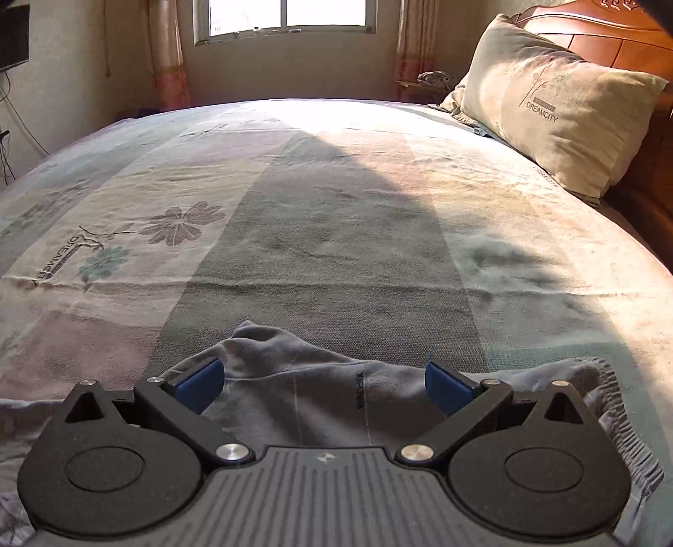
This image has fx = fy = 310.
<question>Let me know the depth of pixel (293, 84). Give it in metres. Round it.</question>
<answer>1.98 m</answer>
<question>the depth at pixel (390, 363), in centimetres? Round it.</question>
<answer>20 cm</answer>
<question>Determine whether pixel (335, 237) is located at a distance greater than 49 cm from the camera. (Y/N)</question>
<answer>N</answer>
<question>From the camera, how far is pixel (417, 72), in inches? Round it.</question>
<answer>69 in</answer>
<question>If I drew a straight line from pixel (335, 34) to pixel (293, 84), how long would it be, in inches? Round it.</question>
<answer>20 in</answer>
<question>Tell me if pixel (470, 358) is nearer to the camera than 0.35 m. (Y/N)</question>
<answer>Y</answer>
